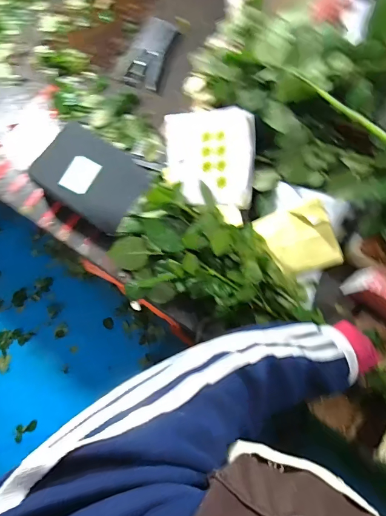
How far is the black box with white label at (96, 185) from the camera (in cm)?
69.6
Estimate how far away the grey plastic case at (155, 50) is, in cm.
80.9
